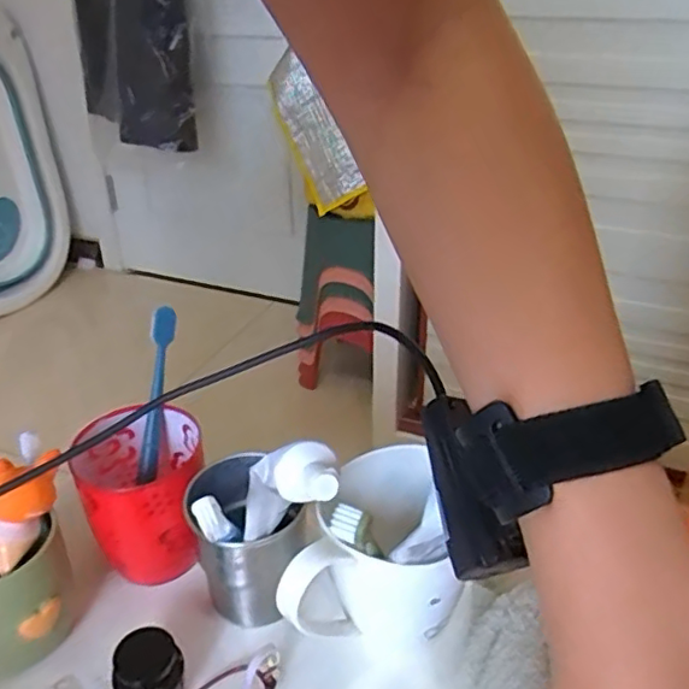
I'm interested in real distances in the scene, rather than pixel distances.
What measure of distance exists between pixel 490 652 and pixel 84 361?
1692mm

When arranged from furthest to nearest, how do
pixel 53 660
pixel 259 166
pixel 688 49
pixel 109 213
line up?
pixel 109 213, pixel 259 166, pixel 688 49, pixel 53 660

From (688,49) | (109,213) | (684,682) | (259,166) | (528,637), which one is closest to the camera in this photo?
(684,682)

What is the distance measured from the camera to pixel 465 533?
26.8 centimetres

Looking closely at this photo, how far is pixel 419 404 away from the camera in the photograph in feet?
3.741

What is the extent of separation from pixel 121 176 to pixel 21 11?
1.564 feet

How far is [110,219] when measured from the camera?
1.881 metres

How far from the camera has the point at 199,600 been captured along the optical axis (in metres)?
0.457

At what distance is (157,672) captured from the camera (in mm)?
370

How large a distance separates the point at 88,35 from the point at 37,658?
5.032ft

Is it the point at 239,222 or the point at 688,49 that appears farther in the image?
the point at 239,222

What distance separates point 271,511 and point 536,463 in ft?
0.655

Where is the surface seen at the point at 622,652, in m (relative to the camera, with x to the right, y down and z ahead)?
(0.083, 0.092, 0.208)

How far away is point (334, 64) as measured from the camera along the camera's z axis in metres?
0.235

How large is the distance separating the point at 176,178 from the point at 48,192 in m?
0.382

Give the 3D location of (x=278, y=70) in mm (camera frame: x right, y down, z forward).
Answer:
(-121, -506, 1217)

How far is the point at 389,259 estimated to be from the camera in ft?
3.275

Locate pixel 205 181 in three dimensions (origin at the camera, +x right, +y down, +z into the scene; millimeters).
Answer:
(-367, -430, 1744)

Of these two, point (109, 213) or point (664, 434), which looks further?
point (109, 213)

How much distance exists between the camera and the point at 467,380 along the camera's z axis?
0.788 ft

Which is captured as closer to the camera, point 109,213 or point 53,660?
point 53,660

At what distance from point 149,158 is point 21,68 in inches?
16.04

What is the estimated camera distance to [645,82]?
0.859 metres
